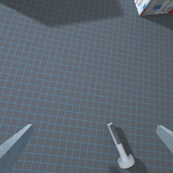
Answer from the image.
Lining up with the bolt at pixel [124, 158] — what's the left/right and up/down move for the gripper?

right 38 millimetres, then down 59 millimetres

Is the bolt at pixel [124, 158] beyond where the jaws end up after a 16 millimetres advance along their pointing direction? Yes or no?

yes

